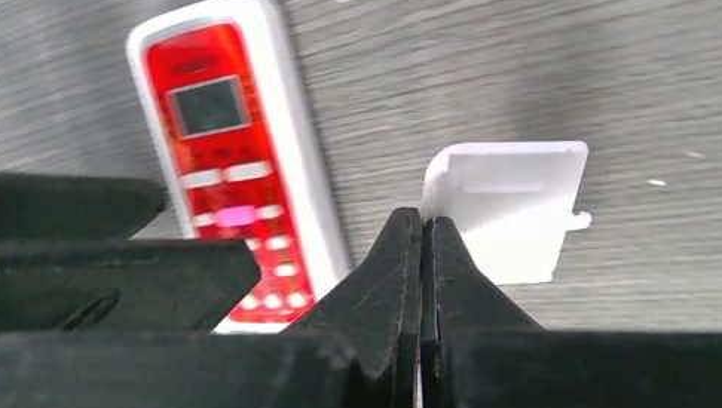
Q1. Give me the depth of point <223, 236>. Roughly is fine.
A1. 22cm.

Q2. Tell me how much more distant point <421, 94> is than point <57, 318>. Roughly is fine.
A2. 4cm.

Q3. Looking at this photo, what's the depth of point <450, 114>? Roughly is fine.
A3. 18cm.

